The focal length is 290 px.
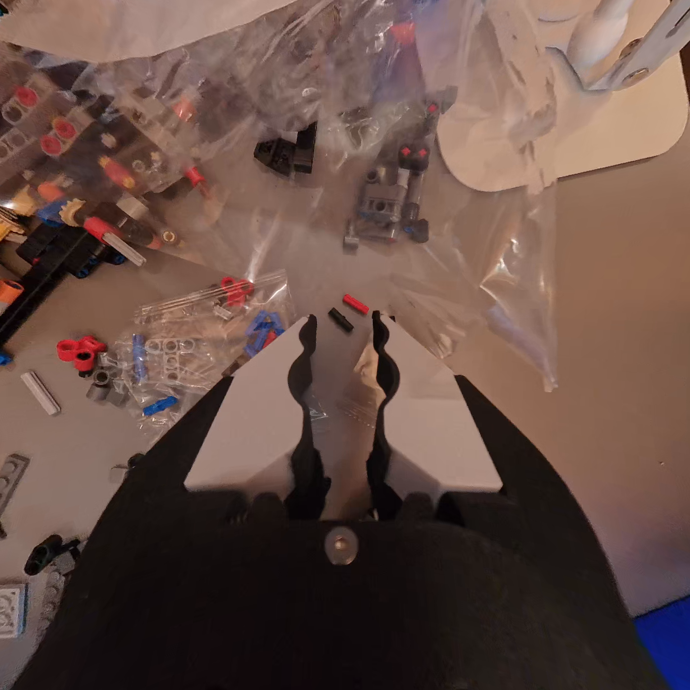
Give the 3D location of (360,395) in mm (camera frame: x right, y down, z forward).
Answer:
(9, 29, 166)

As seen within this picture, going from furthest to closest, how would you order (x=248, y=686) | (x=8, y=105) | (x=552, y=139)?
1. (x=552, y=139)
2. (x=8, y=105)
3. (x=248, y=686)

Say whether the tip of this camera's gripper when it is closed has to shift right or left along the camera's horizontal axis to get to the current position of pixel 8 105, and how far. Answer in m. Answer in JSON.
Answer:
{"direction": "left", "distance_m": 0.127}

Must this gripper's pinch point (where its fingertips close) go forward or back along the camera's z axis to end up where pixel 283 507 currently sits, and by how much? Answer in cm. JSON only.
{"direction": "back", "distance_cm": 9.4}

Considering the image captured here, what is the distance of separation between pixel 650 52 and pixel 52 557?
0.383 m

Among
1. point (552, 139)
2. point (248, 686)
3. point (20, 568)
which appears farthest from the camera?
point (552, 139)

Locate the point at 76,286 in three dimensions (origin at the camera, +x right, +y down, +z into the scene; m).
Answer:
(-0.135, -0.029, 0.146)

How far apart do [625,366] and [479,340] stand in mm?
103

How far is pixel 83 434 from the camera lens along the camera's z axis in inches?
5.82

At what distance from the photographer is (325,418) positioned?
0.164 meters

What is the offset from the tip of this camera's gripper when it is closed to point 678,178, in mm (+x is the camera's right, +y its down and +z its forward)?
(217, -94, 36)

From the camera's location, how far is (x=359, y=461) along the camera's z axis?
167mm

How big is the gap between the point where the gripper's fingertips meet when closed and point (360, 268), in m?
0.032

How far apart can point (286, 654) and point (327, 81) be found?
0.201 m

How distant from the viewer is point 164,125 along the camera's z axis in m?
0.125

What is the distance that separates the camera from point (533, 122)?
17.1 centimetres

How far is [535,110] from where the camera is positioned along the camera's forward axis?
0.559 feet

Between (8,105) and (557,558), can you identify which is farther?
(8,105)

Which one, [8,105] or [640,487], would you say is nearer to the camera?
[8,105]

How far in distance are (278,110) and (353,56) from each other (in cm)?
5.0

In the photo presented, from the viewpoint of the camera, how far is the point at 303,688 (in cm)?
3.6

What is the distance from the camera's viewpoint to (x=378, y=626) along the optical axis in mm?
41

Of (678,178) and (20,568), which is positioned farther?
(678,178)

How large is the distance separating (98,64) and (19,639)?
0.265 meters

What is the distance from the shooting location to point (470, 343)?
0.174 metres

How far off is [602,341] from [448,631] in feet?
0.699

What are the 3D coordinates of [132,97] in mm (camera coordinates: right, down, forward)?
(-86, -100, 117)
